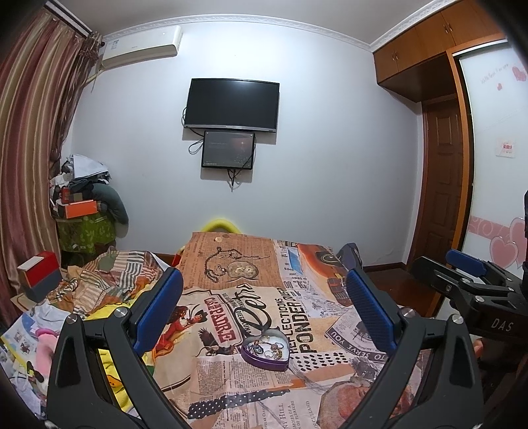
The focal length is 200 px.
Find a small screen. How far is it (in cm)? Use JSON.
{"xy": [228, 149], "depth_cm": 148.1}
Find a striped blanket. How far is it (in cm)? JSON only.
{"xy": [112, 280], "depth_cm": 76.6}
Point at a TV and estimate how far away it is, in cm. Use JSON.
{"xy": [231, 102], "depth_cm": 141.3}
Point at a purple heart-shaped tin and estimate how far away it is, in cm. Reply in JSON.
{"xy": [266, 350], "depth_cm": 34.4}
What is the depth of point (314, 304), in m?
0.553
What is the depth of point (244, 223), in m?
1.689
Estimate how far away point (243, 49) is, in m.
1.385
